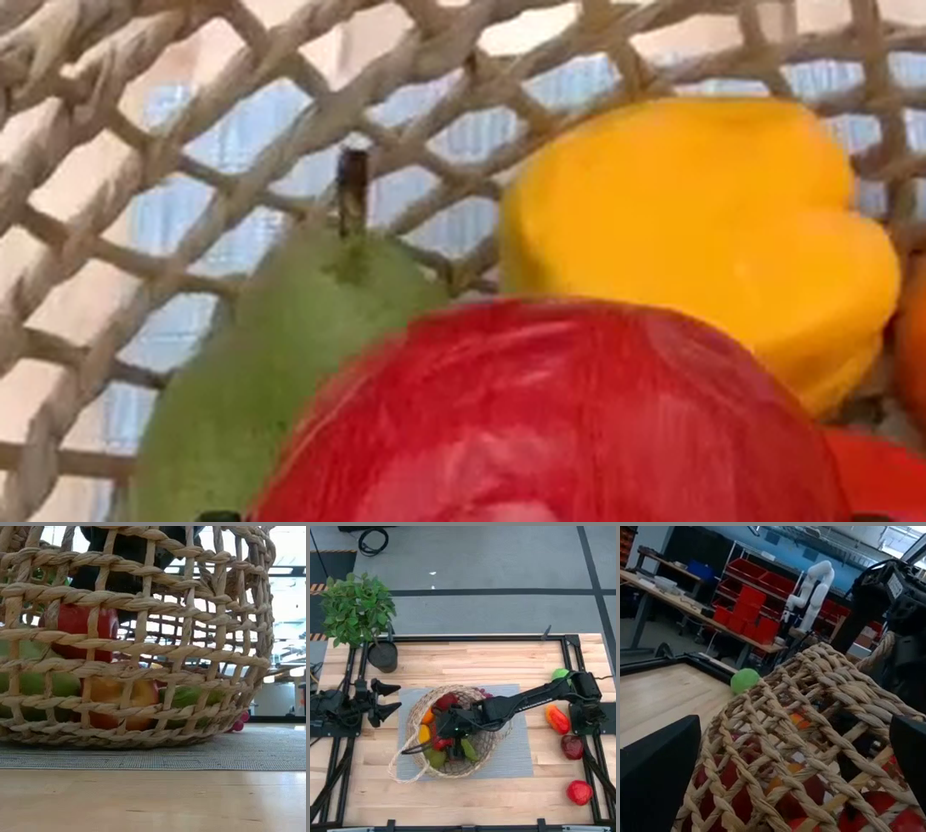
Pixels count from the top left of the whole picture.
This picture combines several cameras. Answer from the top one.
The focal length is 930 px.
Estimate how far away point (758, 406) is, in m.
0.097
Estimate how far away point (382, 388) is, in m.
0.096
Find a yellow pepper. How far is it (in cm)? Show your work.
Position in the image: (706, 213)
Endpoints: (538, 151), (895, 294)
Apparent span = √((895 - 538)² + (294 - 151)²) = 385 px
Physical span ≈ 7.4 cm
Distance = focal length × physical span / apparent span = 930 × 7.4 / 385 = 17.9 cm
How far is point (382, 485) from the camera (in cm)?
8.8
